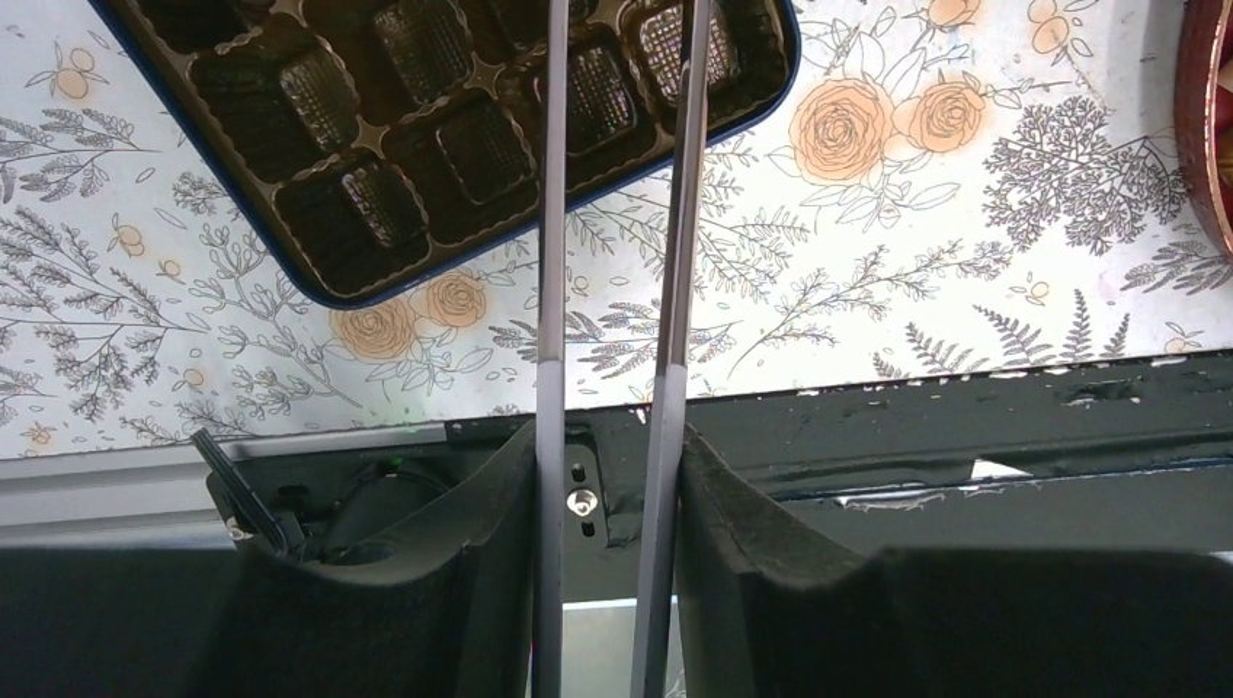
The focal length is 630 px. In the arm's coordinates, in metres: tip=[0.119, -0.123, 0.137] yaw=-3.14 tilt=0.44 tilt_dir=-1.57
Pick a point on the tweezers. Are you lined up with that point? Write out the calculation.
Tweezers: at (653, 614)
Spot straight below the gripper: (615, 270)
Gap right in the picture ≈ 0.008 m
Gap up in the picture ≈ -0.011 m
Picture right, in the arm's axes = (cos(yaw), sin(yaw)) = (cos(-3.14), sin(-3.14)) = (-1.000, -0.002)
Picture up, in the arm's axes = (-sin(yaw), cos(yaw)) = (0.002, -1.000)
Move = gap right * picture right + gap up * picture up = 0.008 * (-1.000, -0.002) + (-0.011) * (0.002, -1.000) = (-0.008, 0.011) m
Target = tip + move = (0.119, -0.123) + (-0.008, 0.011) = (0.111, -0.112) m
Length of the move = sqrt((-0.008)^2 + 0.011^2) = 0.014 m
Lined up (within 0.02 m)? 0.014 < 0.02, so yes
